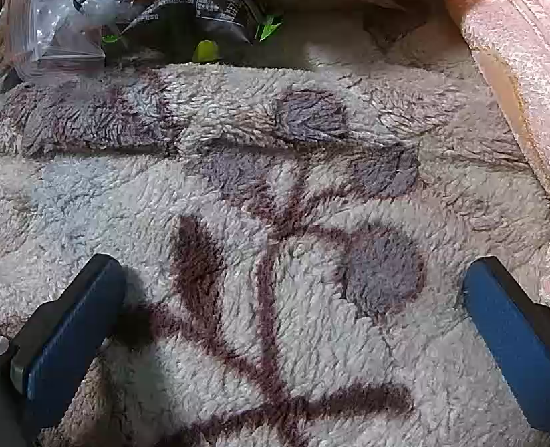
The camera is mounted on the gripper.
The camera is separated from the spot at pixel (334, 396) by 9.1 centimetres.
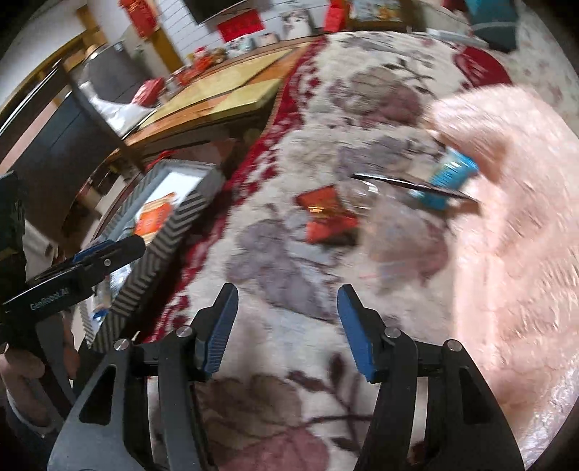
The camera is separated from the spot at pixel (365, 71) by 30.3 centimetres.
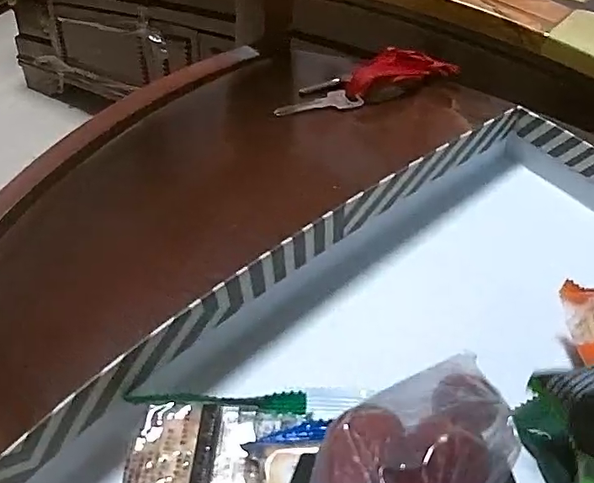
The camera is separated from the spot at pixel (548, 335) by 20.7 centimetres.
